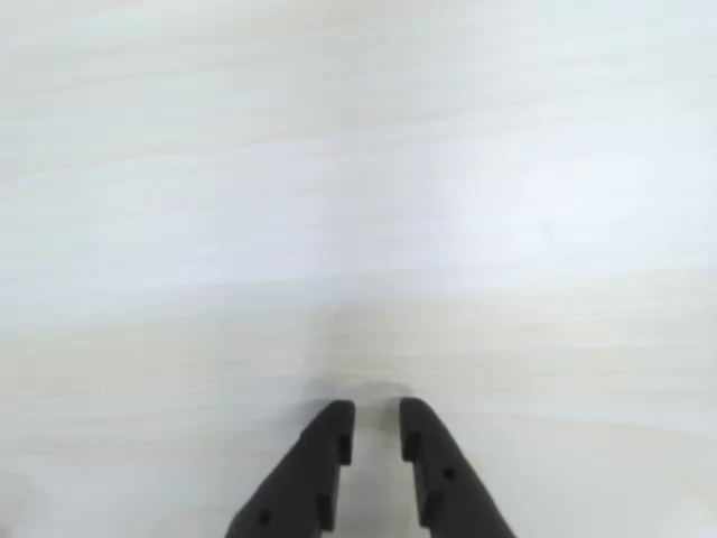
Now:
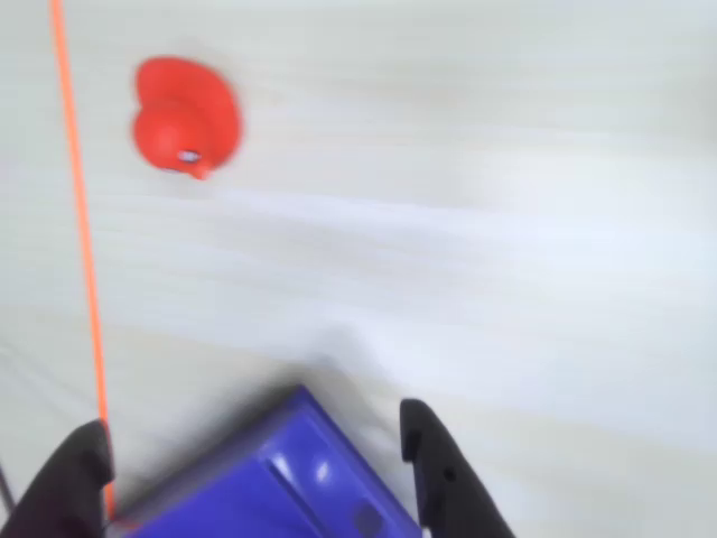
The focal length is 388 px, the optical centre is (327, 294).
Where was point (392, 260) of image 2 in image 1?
out of view
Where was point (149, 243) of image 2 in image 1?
out of view
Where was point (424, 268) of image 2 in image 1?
out of view
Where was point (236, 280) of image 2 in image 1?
out of view
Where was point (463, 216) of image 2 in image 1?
out of view
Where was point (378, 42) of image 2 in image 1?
out of view
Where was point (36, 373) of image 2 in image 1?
out of view
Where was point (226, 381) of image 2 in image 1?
out of view
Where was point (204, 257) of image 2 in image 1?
out of view
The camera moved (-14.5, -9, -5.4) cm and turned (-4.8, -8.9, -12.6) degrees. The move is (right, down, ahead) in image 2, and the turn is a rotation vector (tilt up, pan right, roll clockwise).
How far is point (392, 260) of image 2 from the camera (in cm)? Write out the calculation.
In image 1: out of view, so can't triangulate
Estimated depth ≈ 20.1 cm
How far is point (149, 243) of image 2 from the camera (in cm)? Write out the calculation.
In image 1: out of view, so can't triangulate
Estimated depth ≈ 23.0 cm
